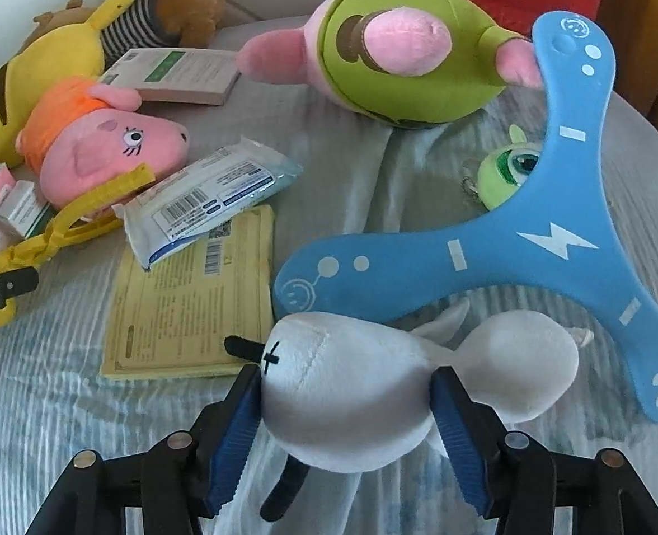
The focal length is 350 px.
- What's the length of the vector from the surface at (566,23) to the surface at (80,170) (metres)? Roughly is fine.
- 0.32m
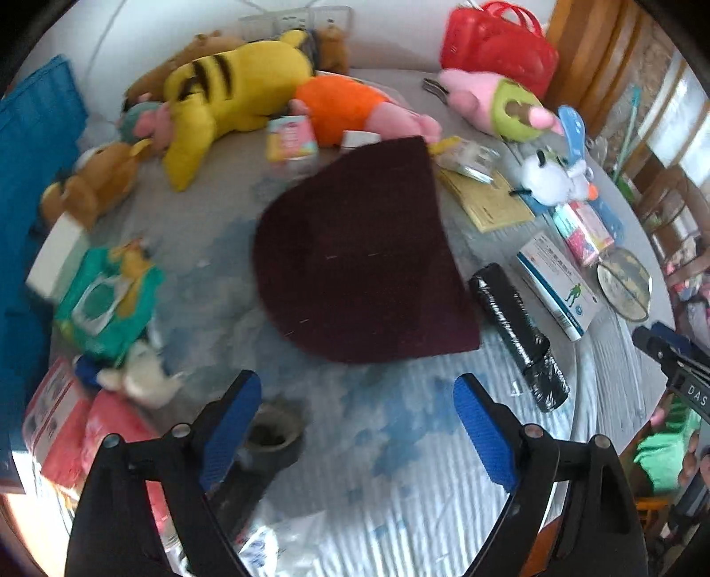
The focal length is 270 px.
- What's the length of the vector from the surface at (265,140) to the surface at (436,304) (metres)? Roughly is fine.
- 0.33m
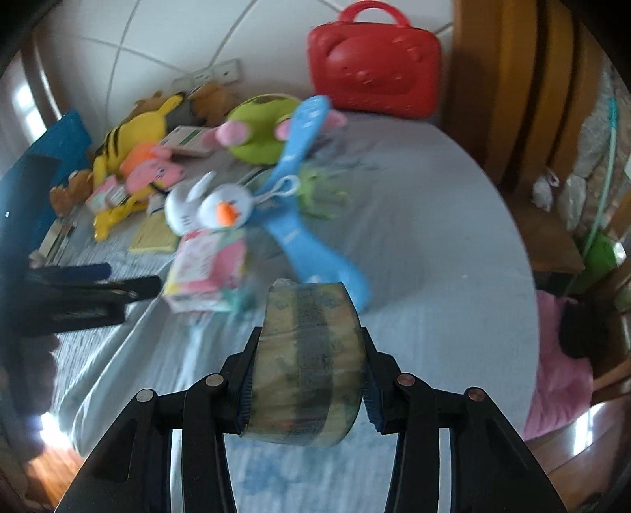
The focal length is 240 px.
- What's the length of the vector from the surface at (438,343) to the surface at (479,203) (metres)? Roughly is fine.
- 0.23m
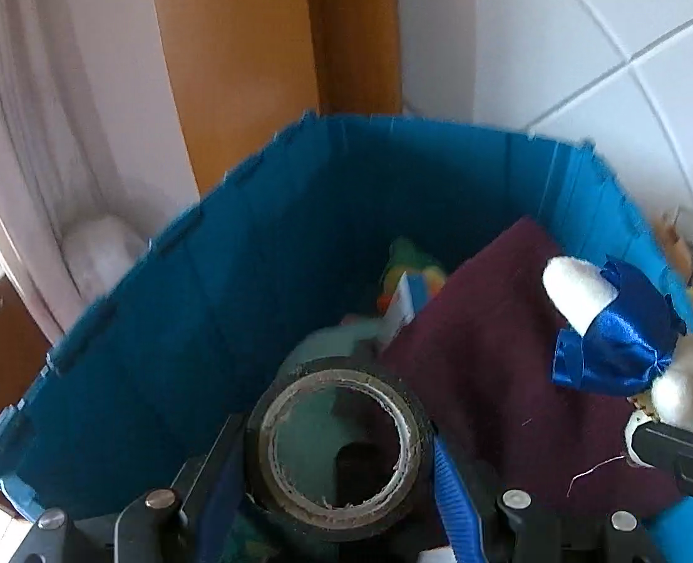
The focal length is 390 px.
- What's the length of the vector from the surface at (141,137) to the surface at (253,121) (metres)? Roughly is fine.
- 0.52m
